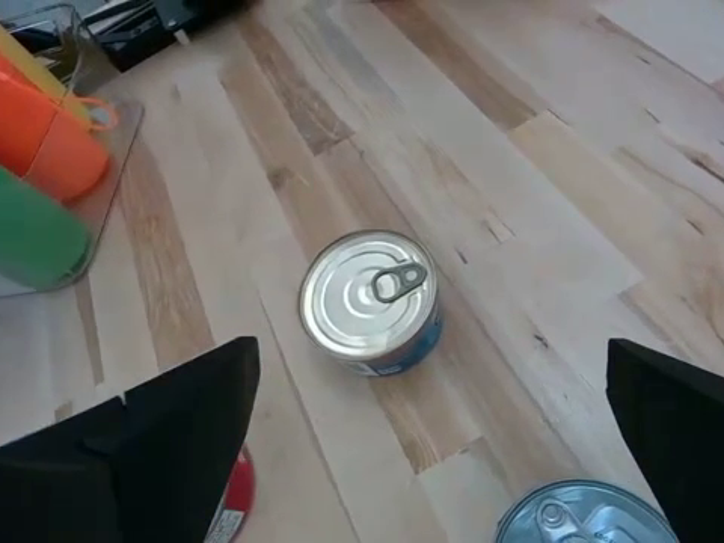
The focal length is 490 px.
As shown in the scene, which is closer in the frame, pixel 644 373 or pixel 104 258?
pixel 644 373

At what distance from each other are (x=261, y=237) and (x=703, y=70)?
35.1 cm

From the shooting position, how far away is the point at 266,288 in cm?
37.1

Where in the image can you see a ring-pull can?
(373, 302)

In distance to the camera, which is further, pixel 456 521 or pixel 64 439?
pixel 456 521

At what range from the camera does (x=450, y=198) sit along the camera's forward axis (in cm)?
35.7

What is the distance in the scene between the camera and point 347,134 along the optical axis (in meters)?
0.422

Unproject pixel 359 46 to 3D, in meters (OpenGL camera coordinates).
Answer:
(-0.002, 0.218, -0.475)

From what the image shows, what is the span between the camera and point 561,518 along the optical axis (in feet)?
0.709

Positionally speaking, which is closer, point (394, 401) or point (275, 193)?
point (394, 401)

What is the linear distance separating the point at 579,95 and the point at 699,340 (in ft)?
0.662

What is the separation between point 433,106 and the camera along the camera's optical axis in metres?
0.405

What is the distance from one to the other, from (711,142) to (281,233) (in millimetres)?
310

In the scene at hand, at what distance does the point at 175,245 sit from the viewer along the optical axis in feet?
1.389

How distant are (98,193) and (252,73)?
0.193 meters

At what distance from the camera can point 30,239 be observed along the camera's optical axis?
0.400m

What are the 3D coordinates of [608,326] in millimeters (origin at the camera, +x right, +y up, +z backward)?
(144, -32, -278)

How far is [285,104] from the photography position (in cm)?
46.7
